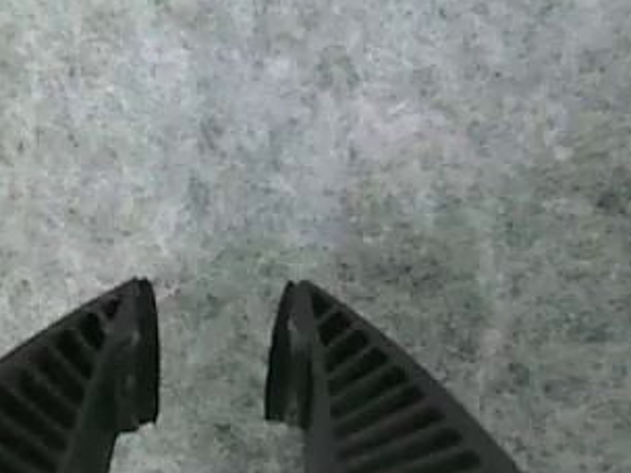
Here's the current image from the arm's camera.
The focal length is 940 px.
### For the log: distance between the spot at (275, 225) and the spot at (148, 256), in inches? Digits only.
0.8

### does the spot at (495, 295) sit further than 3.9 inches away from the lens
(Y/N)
Y.

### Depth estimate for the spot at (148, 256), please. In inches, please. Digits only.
5.4

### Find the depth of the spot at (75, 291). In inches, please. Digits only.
5.4

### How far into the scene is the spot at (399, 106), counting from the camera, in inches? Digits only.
5.5

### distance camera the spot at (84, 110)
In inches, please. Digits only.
5.4

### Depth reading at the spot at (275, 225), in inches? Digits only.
5.5

